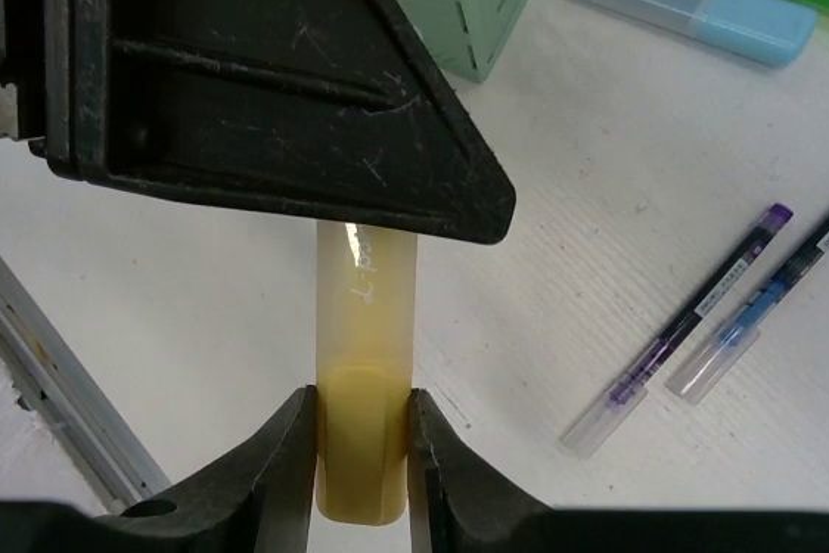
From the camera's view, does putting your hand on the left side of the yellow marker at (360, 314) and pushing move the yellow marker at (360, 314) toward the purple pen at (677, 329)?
yes
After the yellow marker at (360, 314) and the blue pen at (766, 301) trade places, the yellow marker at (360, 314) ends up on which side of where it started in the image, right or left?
right
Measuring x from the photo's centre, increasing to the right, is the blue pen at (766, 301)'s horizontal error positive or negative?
positive
